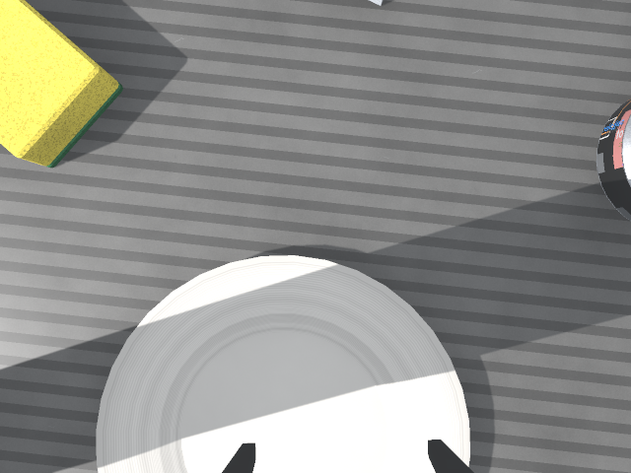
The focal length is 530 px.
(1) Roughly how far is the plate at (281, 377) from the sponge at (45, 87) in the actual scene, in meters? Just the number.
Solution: 0.204
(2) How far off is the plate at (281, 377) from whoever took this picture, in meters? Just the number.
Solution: 0.308
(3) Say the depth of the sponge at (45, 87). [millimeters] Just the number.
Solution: 280
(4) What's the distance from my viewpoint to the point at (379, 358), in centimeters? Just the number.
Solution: 30.3
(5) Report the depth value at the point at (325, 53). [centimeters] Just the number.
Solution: 31.7
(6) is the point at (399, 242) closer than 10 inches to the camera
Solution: no
